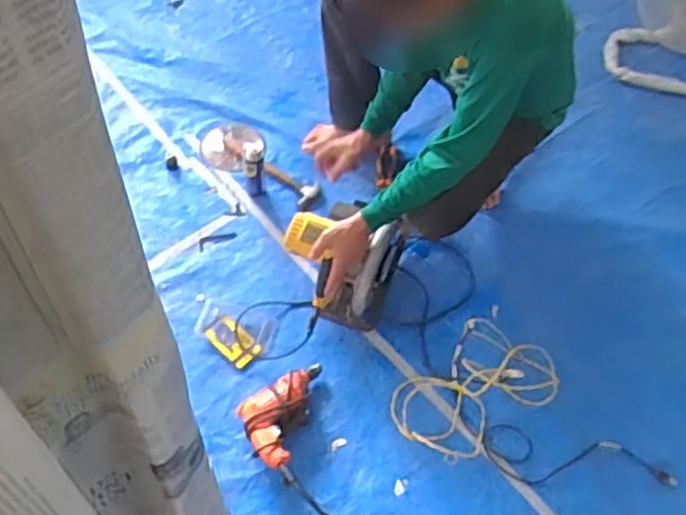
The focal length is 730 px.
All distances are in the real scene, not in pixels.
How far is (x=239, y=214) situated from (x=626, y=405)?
98.1 centimetres

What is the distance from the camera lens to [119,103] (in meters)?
1.91

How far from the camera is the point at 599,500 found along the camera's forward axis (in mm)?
1439

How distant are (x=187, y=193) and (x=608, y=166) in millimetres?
1101

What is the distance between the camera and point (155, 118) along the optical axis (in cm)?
190.7

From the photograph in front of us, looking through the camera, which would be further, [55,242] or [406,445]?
[406,445]

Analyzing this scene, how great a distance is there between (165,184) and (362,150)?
49.4 cm

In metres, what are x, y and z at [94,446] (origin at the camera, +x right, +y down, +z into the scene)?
(-0.153, 0.116, 0.447)

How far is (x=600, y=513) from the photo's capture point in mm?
1423

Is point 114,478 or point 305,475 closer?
point 114,478

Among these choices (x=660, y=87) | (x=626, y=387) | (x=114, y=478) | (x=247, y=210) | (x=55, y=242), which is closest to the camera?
(x=55, y=242)

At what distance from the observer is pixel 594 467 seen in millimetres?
1466

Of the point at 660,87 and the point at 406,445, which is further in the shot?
the point at 660,87

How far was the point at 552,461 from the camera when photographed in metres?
1.47

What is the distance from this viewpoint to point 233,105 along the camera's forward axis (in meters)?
1.95

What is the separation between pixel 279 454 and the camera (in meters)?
1.36

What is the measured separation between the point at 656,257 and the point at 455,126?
0.72 m

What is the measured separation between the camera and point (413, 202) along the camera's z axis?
144.1 centimetres

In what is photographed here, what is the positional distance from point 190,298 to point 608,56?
1394 millimetres

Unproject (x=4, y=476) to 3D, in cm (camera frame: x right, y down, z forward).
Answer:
(-14.3, 9.2, 30.8)

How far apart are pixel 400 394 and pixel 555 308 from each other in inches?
17.65

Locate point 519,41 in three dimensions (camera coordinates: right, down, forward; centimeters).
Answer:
(31.1, -37.9, 127.9)

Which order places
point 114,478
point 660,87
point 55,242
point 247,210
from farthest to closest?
point 660,87 → point 247,210 → point 114,478 → point 55,242
